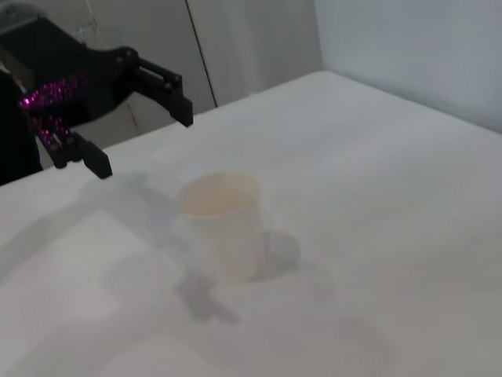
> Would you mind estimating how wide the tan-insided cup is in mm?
57 millimeters
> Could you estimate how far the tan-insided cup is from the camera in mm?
434 millimeters
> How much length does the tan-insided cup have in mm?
97 millimeters
